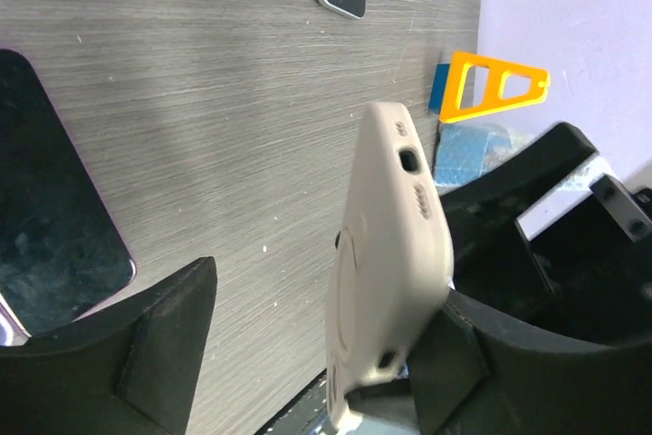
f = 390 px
### Do you need to move left to be aligned with the slim black-screen phone located at (14, 206)? Write 1 for yes and 0 for no.
1

### Test item: indicate whether the cream-cased phone located at (393, 265) is located left or right of the gripper.
right

